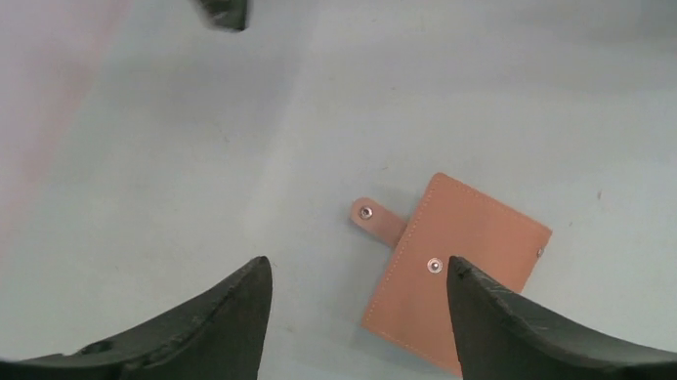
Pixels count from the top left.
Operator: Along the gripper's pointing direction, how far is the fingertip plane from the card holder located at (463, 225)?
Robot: 8.0 centimeters
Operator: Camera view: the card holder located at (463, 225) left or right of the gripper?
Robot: Right
